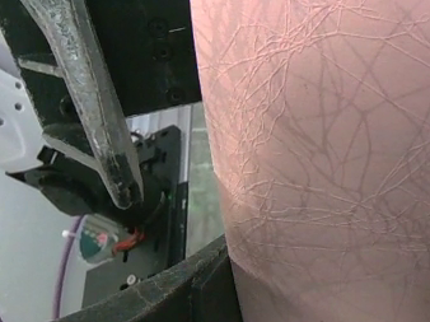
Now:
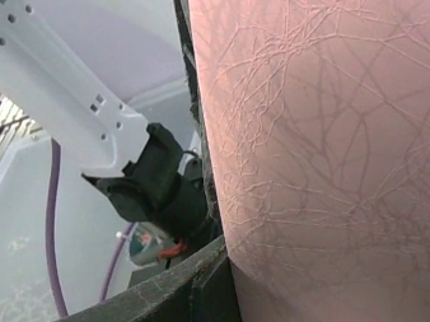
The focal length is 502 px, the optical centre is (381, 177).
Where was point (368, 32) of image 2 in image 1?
moved
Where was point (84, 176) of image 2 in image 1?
[9, 174]
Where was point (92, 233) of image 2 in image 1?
[35, 236]
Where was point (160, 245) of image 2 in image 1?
[116, 240]
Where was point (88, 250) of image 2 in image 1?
[33, 255]
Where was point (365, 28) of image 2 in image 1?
moved
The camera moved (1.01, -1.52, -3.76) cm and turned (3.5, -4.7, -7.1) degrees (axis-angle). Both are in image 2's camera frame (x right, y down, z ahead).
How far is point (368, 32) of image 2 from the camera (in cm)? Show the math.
Same point in image 1: it moved, so can't triangulate
Estimated depth ≈ 8.8 cm
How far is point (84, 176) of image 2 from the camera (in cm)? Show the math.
Same point in image 1: (9, 174)
Lens distortion: too large to triangulate
Estimated depth ≈ 48.3 cm
